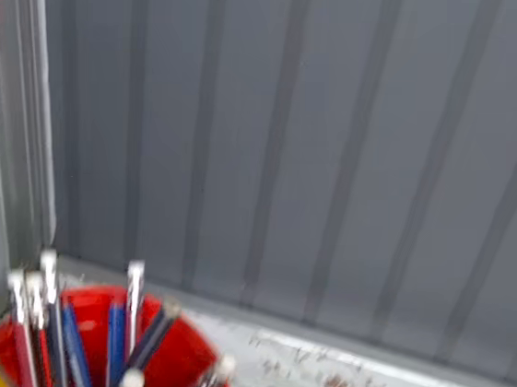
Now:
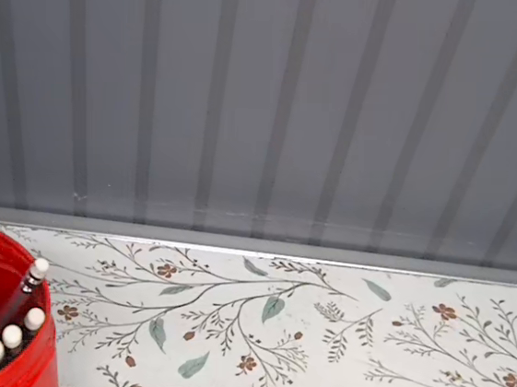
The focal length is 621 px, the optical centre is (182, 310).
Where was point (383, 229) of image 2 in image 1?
out of view
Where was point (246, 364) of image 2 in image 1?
out of view
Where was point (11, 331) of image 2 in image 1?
out of view
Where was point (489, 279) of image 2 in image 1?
out of view
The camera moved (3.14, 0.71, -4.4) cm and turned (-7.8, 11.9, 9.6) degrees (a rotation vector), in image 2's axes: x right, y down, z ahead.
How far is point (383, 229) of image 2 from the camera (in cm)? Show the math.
Match in image 1: out of view, so can't triangulate
Estimated depth ≈ 58.8 cm
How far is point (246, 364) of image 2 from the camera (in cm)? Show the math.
Match in image 1: out of view, so can't triangulate
Estimated depth ≈ 46.4 cm
